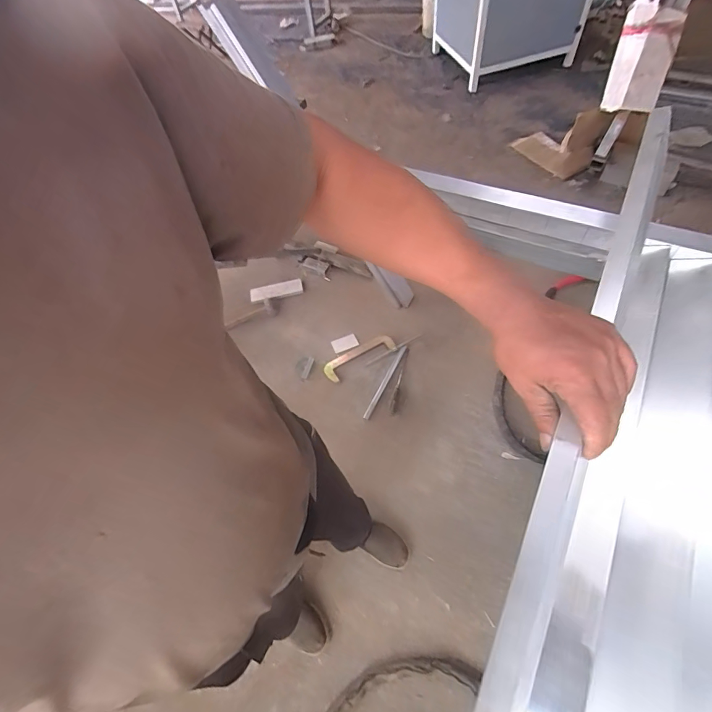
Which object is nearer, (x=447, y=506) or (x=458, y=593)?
(x=458, y=593)

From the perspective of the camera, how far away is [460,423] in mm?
1544

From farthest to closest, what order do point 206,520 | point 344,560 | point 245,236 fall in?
1. point 344,560
2. point 245,236
3. point 206,520

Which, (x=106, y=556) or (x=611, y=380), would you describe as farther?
(x=611, y=380)

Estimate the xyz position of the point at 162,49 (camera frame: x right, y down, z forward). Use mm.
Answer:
(-102, -163, 208)

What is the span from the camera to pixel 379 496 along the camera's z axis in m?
1.441

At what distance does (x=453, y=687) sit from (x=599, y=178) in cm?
262.2

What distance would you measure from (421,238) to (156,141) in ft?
0.704

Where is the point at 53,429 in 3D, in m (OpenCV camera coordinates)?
(-0.133, 0.032, 0.172)

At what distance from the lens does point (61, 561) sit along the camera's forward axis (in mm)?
185

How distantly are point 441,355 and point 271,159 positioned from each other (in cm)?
150.3

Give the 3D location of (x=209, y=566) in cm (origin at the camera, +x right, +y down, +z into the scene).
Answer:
(-9.9, 14.2, 26.5)

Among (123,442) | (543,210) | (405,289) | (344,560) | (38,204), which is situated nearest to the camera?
(38,204)

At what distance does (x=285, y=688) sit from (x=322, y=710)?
124 mm

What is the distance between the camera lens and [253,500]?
29.4 cm

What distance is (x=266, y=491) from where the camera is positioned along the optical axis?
311 mm

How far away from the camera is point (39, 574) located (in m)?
0.178

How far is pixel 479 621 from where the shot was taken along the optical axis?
3.778ft

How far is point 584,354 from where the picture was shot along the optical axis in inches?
11.95

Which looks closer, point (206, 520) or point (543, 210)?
point (206, 520)

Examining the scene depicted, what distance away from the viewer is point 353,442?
5.119ft

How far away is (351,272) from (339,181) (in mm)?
1672

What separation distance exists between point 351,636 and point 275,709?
0.284 m
